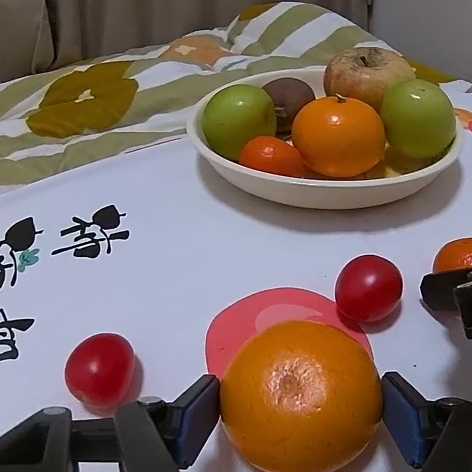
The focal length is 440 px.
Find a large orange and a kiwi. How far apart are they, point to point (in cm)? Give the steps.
Large orange: at (302, 391), depth: about 13.2 cm
Kiwi: at (289, 95), depth: about 31.0 cm
Difference across the image: about 17.6 cm
Depth difference = 31.0 - 13.2 = 17.8 cm
Straight-line distance = sqrt(difference across the image^2 + depth difference^2) = sqrt(17.6^2 + 17.8^2) = 25.0 cm
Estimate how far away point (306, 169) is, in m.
0.271
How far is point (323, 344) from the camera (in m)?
0.142
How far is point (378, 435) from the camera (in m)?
0.170
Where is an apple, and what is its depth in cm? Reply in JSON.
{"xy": [419, 119], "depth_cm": 26.0}
